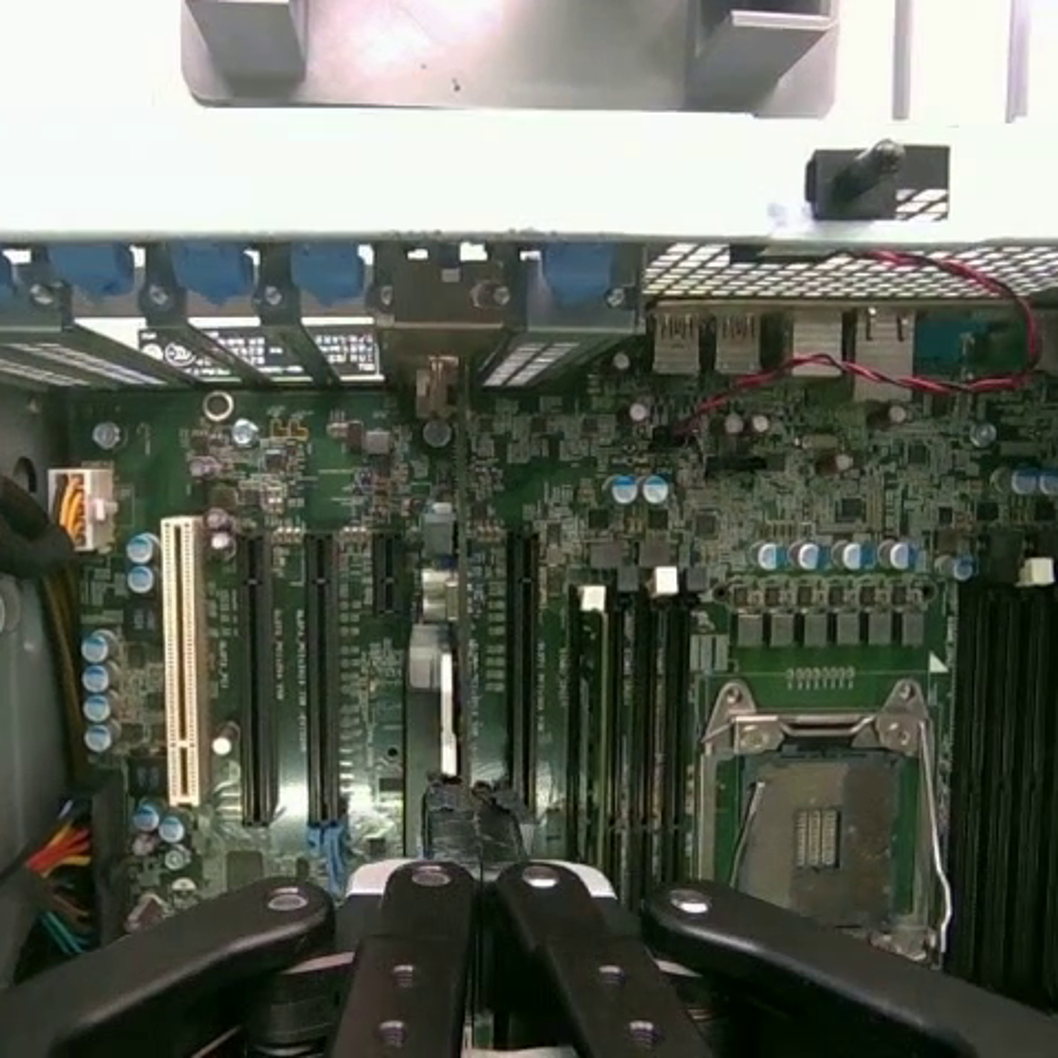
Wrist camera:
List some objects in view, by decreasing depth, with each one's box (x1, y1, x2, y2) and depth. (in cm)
1. black memory slot: [238, 536, 278, 827], 26.8 cm
2. black memory slot: [505, 533, 540, 816], 26.5 cm
3. blue capacitor: [132, 802, 161, 833], 26.3 cm
4. black memory slot: [304, 533, 342, 822], 26.3 cm
5. blue capacitor: [82, 694, 112, 723], 26.0 cm
6. blue capacitor: [82, 666, 112, 694], 26.0 cm
7. blue capacitor: [82, 630, 117, 666], 26.0 cm
8. blue capacitor: [126, 564, 156, 595], 25.8 cm
9. blue capacitor: [126, 533, 159, 564], 25.8 cm
10. white PCI slot: [161, 516, 207, 807], 25.3 cm
11. blue plastic clip: [291, 242, 366, 304], 14.4 cm
12. blue plastic clip: [542, 242, 615, 306], 14.4 cm
13. blue plastic clip: [170, 242, 253, 304], 14.3 cm
14. blue plastic clip: [48, 242, 134, 298], 14.2 cm

